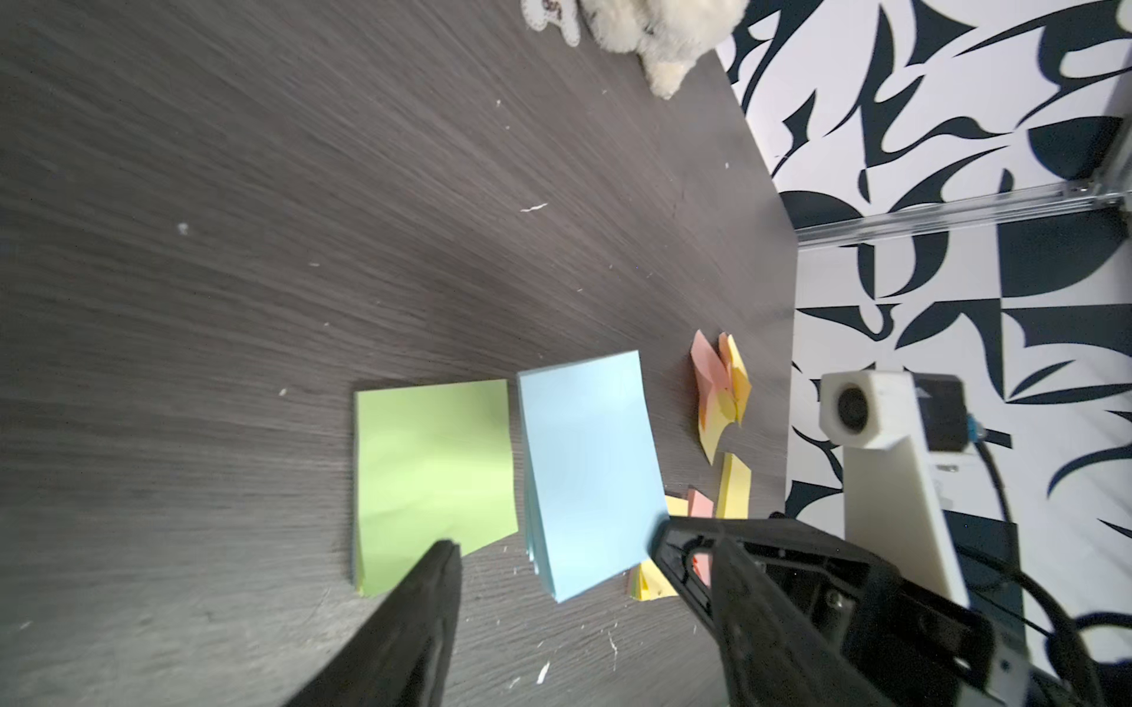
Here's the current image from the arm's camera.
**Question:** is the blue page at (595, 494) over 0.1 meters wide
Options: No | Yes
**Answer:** No

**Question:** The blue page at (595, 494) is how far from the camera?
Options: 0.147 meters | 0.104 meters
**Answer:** 0.147 meters

